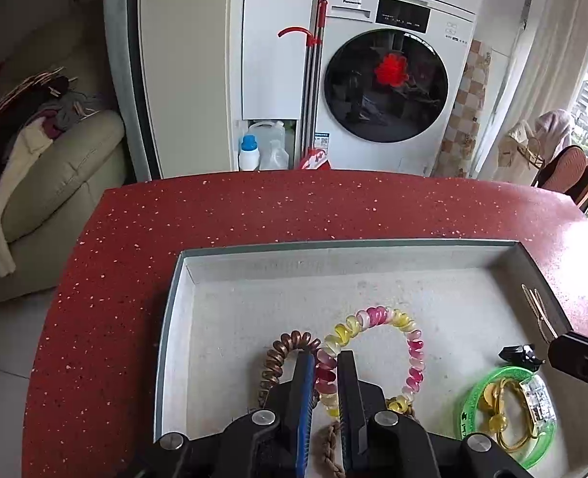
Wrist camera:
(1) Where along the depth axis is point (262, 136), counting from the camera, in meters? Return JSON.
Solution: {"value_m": 1.183}
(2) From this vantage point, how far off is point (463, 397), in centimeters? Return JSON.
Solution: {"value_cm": 15.1}
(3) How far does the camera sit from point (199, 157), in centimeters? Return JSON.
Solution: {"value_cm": 93.4}
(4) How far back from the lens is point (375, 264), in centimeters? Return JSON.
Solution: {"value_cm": 22.3}
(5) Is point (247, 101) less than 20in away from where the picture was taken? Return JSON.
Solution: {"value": false}
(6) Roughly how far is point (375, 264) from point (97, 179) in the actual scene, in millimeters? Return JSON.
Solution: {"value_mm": 803}
